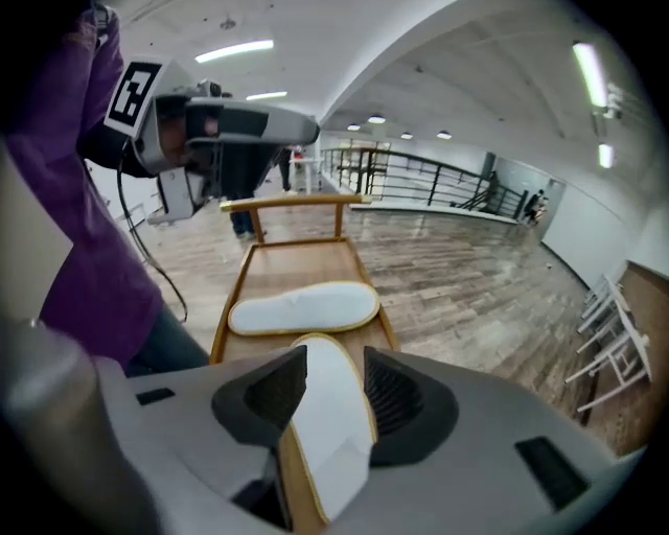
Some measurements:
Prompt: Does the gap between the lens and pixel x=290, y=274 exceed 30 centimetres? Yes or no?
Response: Yes

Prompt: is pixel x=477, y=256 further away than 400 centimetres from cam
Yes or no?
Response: No

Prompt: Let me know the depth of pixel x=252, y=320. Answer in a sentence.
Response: The camera is 25.0 centimetres from pixel x=252, y=320.

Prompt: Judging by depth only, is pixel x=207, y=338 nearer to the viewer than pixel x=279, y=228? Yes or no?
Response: Yes

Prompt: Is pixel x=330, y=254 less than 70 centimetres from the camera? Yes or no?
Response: Yes

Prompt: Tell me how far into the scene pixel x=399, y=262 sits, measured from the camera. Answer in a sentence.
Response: The depth is 149.9 centimetres.

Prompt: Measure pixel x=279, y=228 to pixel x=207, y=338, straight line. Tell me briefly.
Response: Around 156.6 centimetres, point to point.

